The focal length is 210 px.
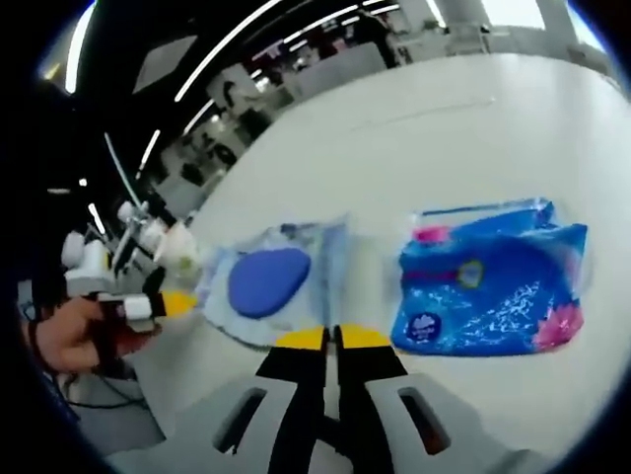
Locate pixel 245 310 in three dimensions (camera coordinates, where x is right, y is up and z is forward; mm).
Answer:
(-75, -74, 175)

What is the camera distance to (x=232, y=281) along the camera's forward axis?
0.215 m

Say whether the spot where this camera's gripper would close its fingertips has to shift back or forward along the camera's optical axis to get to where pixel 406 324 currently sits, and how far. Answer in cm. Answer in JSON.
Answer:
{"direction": "back", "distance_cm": 1.8}

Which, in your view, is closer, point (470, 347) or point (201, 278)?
point (470, 347)

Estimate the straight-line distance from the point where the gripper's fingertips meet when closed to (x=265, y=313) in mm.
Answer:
74

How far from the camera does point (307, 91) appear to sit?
886 millimetres

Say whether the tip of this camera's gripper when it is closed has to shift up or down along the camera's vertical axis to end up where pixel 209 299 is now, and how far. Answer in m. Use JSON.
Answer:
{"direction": "down", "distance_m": 0.027}

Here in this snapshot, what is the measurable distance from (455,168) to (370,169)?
0.102 meters

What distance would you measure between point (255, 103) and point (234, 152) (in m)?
1.236

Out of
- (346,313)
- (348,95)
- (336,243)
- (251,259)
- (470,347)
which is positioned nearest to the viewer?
(470,347)

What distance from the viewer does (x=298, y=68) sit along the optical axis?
2.587 metres

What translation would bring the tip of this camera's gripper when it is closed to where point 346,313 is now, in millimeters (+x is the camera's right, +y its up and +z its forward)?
(3, -4, 16)

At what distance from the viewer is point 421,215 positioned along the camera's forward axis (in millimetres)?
164

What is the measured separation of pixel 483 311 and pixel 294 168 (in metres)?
0.345

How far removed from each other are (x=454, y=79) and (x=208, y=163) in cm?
465.6

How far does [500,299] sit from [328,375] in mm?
119

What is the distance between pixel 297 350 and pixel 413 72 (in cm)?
73.9

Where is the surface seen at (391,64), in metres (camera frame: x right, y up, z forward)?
(0.803, 2.044, 1.874)

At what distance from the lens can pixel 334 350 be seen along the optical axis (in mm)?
127

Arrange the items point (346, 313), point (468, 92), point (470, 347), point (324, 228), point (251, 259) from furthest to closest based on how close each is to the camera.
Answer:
point (468, 92) > point (251, 259) > point (324, 228) > point (346, 313) > point (470, 347)

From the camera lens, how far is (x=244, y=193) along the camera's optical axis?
1.354ft

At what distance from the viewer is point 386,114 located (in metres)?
0.332

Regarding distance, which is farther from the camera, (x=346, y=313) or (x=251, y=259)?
(x=251, y=259)

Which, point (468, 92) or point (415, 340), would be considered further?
point (468, 92)

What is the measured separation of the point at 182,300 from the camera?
7.18 inches

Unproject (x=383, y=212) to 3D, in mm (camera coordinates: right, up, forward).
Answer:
(52, 17, 189)

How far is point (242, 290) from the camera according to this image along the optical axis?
7.73 inches
